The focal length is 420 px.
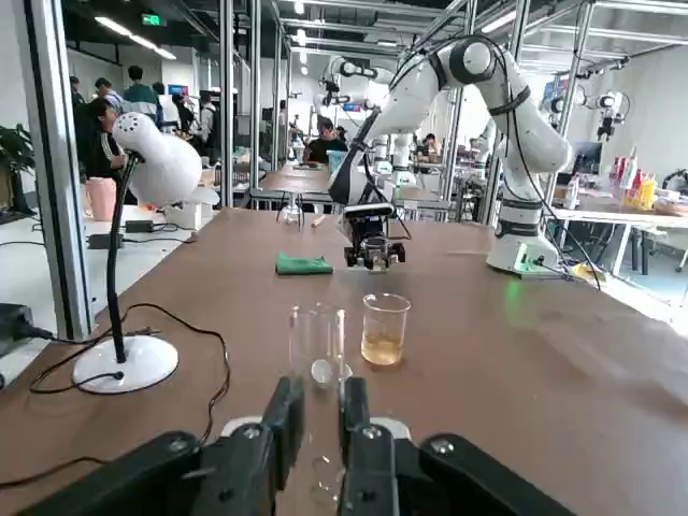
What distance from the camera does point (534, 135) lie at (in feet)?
3.501

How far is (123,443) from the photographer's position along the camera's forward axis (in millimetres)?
471

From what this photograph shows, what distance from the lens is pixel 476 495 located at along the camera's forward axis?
0.086 meters

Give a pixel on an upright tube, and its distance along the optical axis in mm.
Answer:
[317,355], 124 mm

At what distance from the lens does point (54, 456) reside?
1.459 feet

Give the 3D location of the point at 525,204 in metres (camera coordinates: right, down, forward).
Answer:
(0.504, -0.166, 1.170)

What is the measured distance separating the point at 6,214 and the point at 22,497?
1.433 meters

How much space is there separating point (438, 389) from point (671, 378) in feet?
1.370

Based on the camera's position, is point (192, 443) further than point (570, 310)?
No

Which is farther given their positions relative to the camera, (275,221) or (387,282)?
(275,221)

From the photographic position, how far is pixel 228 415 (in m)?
0.530

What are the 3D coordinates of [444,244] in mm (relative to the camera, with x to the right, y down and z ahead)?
(352, -69, 1490)

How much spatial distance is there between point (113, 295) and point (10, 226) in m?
1.116

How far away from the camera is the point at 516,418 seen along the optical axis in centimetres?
56.6

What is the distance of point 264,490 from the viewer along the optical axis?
0.328ft

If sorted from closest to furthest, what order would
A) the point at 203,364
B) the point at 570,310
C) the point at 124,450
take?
1. the point at 124,450
2. the point at 203,364
3. the point at 570,310

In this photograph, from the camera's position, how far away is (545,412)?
1.916ft

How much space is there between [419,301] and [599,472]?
51.1 cm
